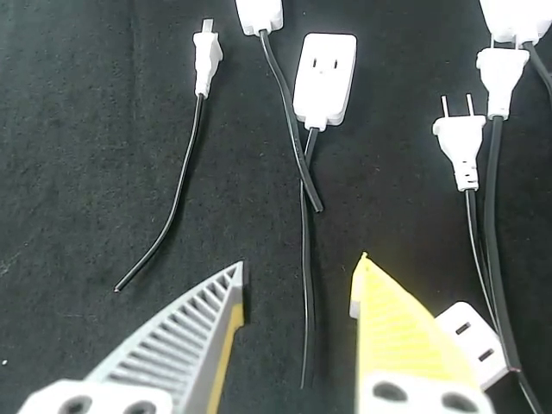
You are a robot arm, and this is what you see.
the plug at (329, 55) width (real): 0.031 m
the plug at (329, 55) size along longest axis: 0.053 m
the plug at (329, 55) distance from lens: 0.222 m
